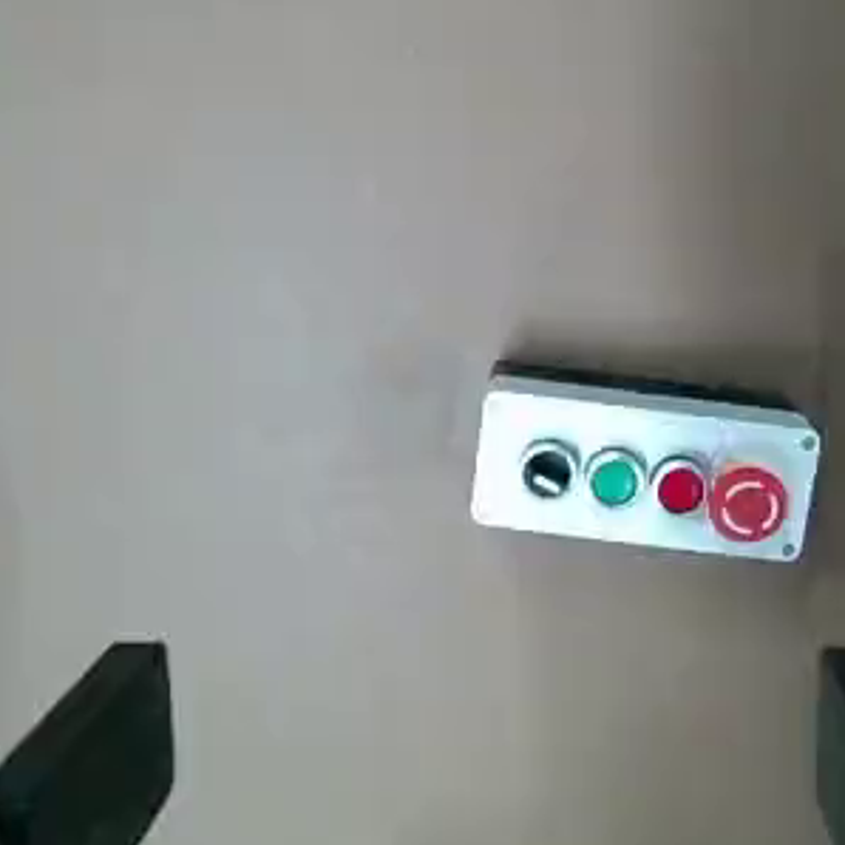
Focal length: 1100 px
1. How long is the control box at (608, 460) physically in inches? Answer in JSON.
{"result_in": 6.6}
2. What's the actual width across the red button at (747, 506) in inches? Answer in JSON.
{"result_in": 1.4}
3. The red button at (747, 506) to the control box at (608, 460), how far in inches? Answer in JSON.
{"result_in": 2.8}
4. For a two-finger grasp, how wide is the control box at (608, 460) in inches? Answer in JSON.
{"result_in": 3.1}
